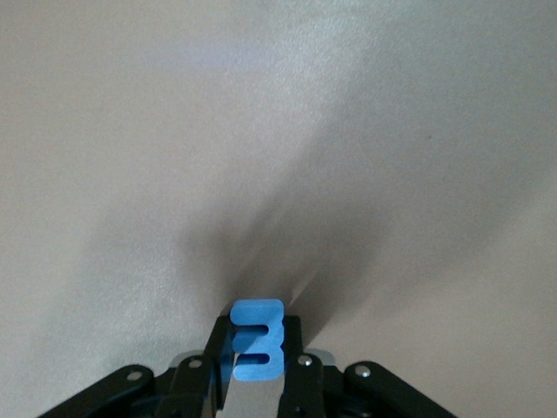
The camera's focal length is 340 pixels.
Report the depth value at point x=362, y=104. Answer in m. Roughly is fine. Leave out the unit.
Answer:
0.14
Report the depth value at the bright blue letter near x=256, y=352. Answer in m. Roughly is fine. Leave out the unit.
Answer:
0.15
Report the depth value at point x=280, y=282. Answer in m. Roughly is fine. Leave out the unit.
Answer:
0.16
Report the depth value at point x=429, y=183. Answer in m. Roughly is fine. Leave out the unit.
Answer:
0.15
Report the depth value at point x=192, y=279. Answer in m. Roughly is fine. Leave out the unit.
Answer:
0.16
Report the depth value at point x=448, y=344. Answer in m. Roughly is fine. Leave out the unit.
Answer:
0.16
